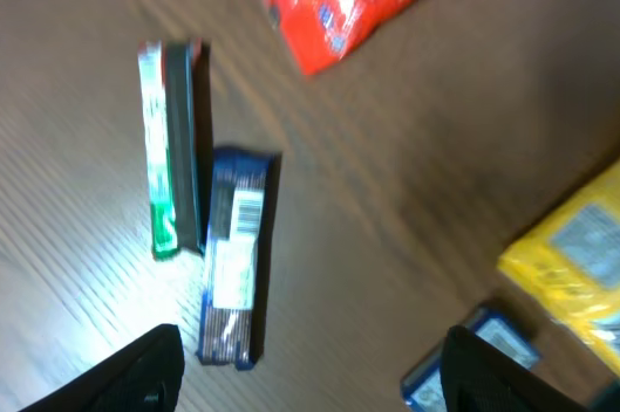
### Quick check: fingertips to the yellow foil snack packet, along the approach axis, how far? Reply in plain English.
The gripper's remaining advance to be level with the yellow foil snack packet is 4.3 in.

### What left-right shift would put the TCP in line with the yellow foil snack packet? Reply in plain English.
In the left-right direction, the yellow foil snack packet is displaced from the claw by 6.4 in right.

